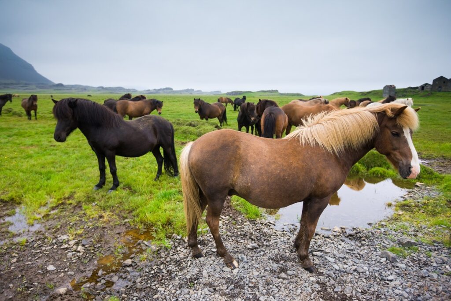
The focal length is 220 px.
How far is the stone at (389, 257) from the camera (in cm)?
354.3
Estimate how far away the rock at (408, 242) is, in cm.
383.4
